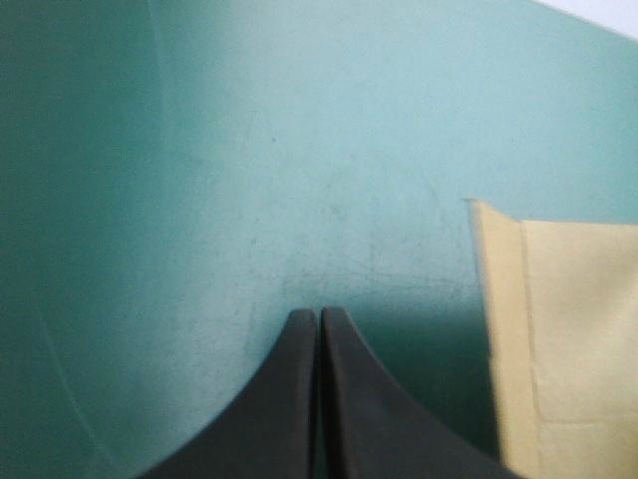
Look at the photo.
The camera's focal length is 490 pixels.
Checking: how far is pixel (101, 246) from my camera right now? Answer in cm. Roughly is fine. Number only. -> 31
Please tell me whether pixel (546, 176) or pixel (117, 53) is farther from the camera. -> pixel (546, 176)
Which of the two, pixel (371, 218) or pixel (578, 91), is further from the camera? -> pixel (578, 91)
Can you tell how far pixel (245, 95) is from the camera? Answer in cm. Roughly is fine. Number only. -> 38
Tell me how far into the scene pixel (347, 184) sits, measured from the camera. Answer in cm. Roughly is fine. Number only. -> 38
